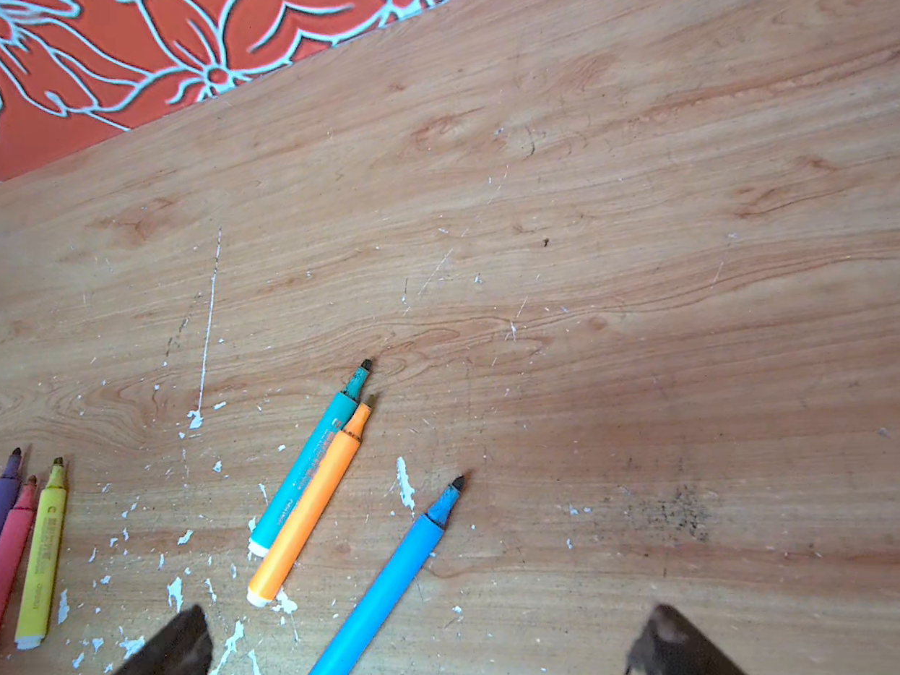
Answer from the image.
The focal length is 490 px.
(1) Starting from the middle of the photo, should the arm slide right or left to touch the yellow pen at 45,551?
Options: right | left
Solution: left
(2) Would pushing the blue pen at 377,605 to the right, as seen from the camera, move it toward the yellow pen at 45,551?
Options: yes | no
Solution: no
